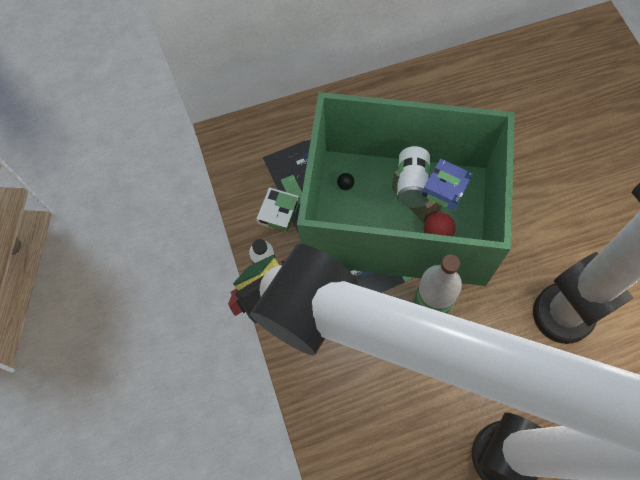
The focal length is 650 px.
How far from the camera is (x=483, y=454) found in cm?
123.2

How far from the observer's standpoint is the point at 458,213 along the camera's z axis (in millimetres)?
1454

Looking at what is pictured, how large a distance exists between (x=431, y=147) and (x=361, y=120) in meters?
0.179

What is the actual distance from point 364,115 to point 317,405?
1.999 ft

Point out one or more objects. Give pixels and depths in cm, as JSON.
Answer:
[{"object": "can", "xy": [413, 176], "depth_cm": 130.6}, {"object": "box", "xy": [446, 184], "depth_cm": 127.1}, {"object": "bottle", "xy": [440, 285], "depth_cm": 115.9}]

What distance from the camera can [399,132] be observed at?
1.405 m

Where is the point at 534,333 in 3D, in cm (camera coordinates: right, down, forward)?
(45.2, 19.7, 135.2)

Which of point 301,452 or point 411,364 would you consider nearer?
point 411,364

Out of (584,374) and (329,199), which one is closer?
(584,374)

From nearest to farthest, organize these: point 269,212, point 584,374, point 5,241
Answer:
1. point 584,374
2. point 269,212
3. point 5,241

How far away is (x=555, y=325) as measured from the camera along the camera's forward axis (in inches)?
52.02

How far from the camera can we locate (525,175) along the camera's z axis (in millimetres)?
1491

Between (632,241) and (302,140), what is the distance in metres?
0.832

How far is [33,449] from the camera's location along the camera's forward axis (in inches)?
73.98

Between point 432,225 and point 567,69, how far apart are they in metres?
0.588

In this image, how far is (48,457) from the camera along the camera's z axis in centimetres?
186.9

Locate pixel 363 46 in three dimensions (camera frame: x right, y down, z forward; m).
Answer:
(0.114, -0.506, 1.685)

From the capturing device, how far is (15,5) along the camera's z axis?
8.198ft
